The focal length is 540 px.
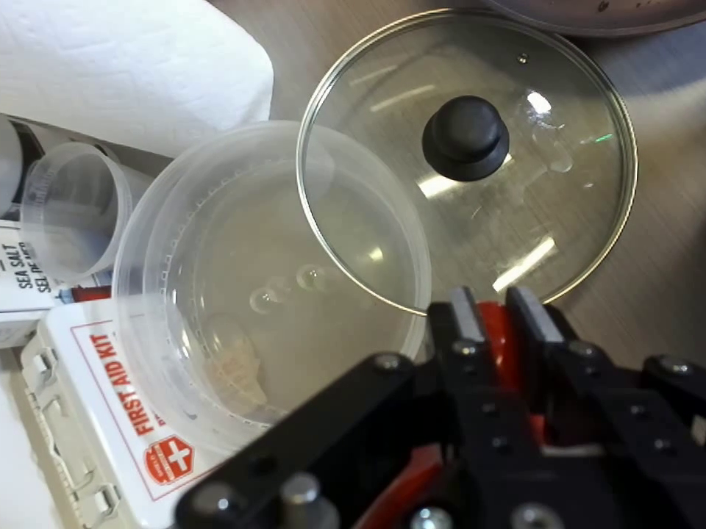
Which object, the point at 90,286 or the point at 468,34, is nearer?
the point at 468,34

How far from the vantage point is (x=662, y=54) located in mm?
382

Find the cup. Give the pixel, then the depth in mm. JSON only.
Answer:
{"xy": [400, 480], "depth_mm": 114}

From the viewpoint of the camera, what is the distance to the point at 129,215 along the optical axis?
1.495 feet

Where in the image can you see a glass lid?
(558, 213)

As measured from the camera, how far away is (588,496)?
0.261 ft

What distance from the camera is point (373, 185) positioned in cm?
42.5

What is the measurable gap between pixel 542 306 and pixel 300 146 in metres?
0.29

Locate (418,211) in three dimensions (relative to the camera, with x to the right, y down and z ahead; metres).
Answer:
(0.056, -0.046, 0.458)

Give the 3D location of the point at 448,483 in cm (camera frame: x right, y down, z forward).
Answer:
(1.6, 3.7, 8.9)

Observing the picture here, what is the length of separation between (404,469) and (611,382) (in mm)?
49

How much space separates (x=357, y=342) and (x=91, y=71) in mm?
282

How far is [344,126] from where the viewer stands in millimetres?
484

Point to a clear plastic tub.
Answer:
(213,243)

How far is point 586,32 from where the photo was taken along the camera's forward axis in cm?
35.4

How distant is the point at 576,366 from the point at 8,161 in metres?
0.51

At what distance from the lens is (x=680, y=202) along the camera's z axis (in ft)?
1.23

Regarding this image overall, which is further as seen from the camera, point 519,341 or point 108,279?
point 108,279

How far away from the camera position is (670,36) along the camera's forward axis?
1.246 feet

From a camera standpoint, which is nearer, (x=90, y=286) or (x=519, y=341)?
(x=519, y=341)
